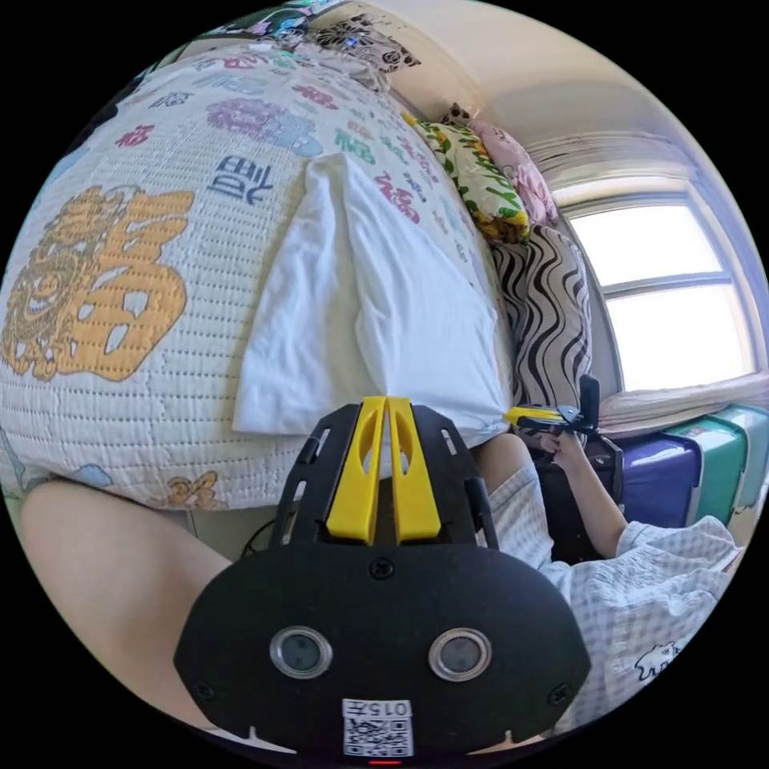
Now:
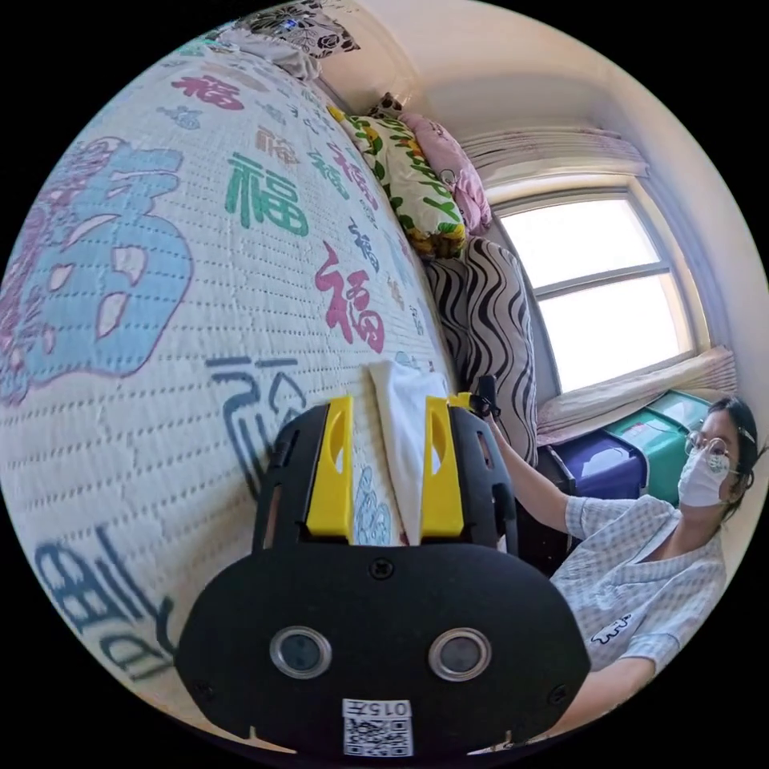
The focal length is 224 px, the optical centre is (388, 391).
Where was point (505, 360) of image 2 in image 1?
[556, 322]
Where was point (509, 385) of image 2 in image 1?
[559, 347]
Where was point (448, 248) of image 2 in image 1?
[515, 236]
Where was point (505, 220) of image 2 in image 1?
[573, 221]
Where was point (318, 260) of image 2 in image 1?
[378, 173]
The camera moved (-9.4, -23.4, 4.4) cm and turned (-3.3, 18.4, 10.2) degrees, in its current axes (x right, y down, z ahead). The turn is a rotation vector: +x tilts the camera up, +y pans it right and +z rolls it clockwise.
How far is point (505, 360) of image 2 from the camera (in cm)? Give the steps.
Same point in image 1: (556, 322)
Lens distortion: too large to triangulate
Estimated depth ≈ 65.9 cm
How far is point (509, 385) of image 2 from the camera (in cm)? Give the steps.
Same point in image 1: (559, 347)
Lens distortion: too large to triangulate
Estimated depth ≈ 65.1 cm
